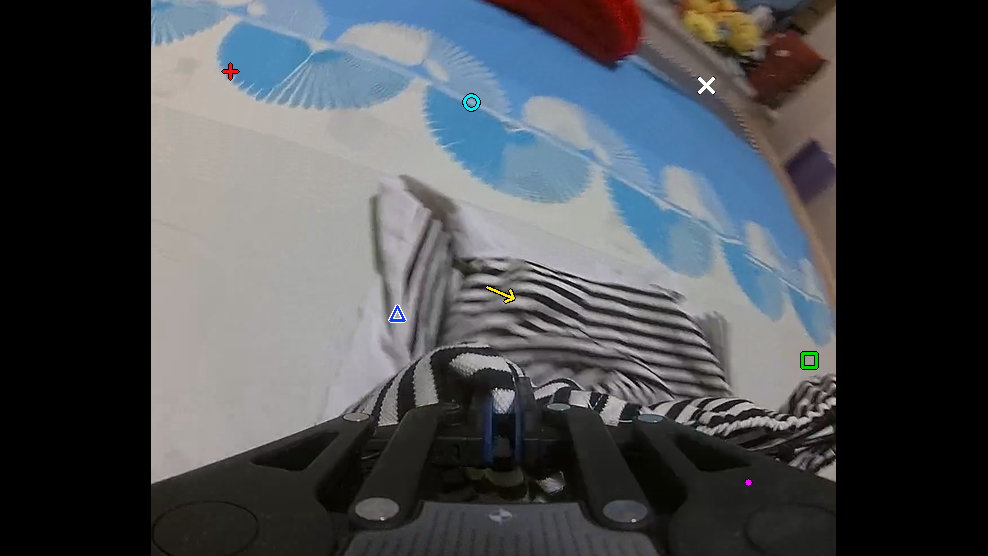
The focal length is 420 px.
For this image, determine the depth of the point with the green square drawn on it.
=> around 74 centimetres
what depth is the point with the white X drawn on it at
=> around 141 centimetres
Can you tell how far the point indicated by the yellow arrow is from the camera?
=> around 37 centimetres
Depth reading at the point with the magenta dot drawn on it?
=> around 6 centimetres
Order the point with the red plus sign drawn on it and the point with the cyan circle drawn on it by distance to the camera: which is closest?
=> the point with the red plus sign drawn on it
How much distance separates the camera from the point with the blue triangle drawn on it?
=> around 35 centimetres
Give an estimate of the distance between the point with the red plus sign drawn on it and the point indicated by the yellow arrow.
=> around 42 centimetres
